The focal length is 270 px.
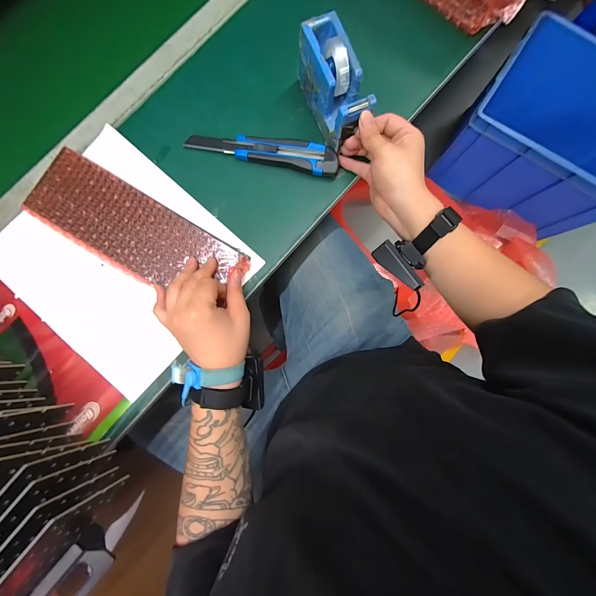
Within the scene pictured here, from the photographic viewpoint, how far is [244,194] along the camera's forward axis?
15.25 inches

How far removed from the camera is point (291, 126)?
1.298 ft

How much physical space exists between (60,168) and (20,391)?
28.2cm

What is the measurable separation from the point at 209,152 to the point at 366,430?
397 mm

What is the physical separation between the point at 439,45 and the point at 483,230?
0.80 metres

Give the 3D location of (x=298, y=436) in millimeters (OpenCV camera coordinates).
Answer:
(1, 148, 293)

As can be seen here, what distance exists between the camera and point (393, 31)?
0.44 meters

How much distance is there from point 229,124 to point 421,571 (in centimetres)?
48.7

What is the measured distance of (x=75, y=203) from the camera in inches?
14.05

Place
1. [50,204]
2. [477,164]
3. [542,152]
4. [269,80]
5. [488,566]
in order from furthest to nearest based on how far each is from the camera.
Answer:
[477,164], [542,152], [269,80], [50,204], [488,566]

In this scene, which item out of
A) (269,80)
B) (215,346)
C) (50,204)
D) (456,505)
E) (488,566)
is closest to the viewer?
(488,566)

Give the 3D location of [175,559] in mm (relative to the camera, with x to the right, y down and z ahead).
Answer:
(-137, 292, 306)

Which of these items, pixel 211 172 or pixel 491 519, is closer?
pixel 491 519

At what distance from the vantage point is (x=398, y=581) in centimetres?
14.2

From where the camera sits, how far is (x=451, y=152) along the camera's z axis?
38.50 inches

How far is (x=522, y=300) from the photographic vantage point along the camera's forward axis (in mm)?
286

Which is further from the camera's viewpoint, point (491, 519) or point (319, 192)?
point (319, 192)

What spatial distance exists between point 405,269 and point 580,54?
1.18 meters

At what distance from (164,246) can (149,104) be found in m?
0.23

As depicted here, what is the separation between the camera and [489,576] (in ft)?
0.41

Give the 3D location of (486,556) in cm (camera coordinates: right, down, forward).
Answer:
(8.9, 12.2, 12.9)

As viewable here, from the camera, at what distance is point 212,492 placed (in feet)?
1.03
